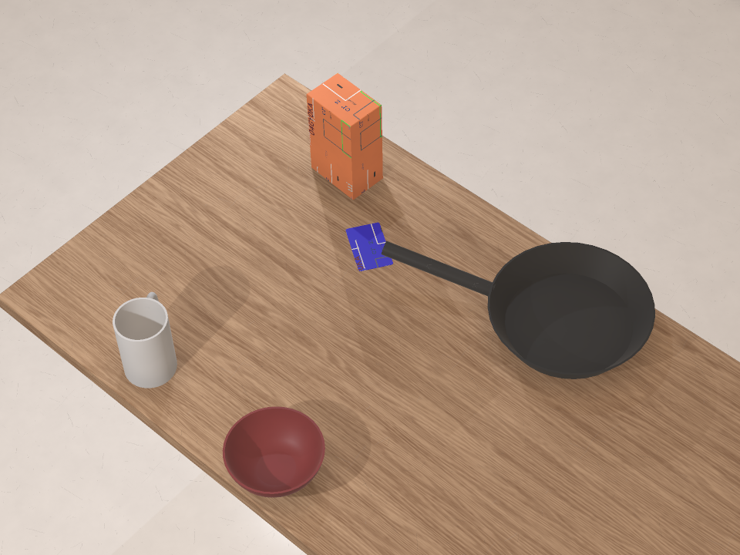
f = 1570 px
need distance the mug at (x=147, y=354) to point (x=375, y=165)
It comes to 0.50 m.
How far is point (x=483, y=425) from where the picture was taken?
Its depth is about 2.19 m.
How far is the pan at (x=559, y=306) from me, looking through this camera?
I'd estimate 2.31 m.
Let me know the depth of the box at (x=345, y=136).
About 2.35 m from the camera.
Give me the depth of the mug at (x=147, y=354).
I'd estimate 2.18 m.
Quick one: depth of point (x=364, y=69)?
Looks like 3.72 m.
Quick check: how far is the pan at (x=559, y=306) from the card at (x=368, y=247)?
The distance is about 0.31 m.
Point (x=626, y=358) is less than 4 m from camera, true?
Yes.
